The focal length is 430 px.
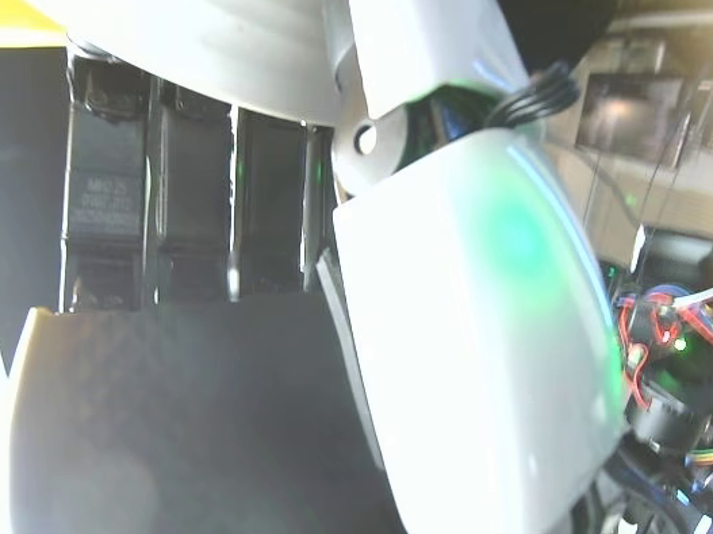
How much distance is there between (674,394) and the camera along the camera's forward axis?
0.308m

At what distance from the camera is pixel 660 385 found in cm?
31.3

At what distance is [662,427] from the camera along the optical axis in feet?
1.040

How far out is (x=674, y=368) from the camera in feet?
1.057

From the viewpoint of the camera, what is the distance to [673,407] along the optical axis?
0.308 m

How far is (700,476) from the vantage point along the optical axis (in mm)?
354
